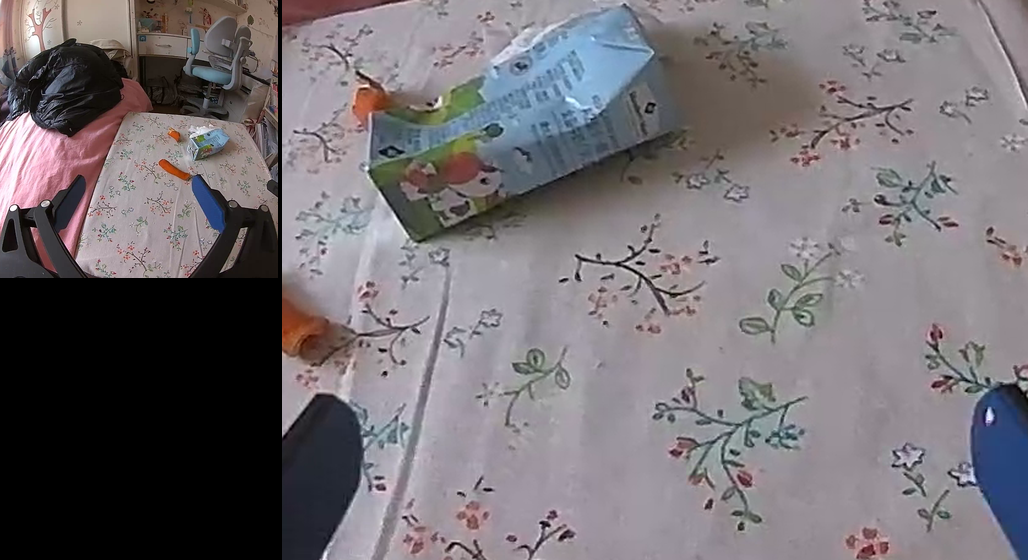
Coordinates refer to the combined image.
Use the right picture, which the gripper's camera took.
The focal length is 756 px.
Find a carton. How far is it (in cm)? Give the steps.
Position in the image: (521, 122)
Edge pixels: (374, 183), (658, 57)
Size in the image = √((658 - 374)² + (183 - 57)²) = 311 px
Real size ≈ 12.1 cm
Distance = focal length · real size / size in the image = 756 · 12.1 / 311 = 29.4 cm
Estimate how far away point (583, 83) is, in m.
0.295
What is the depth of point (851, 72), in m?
0.324
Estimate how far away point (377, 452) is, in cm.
23.2
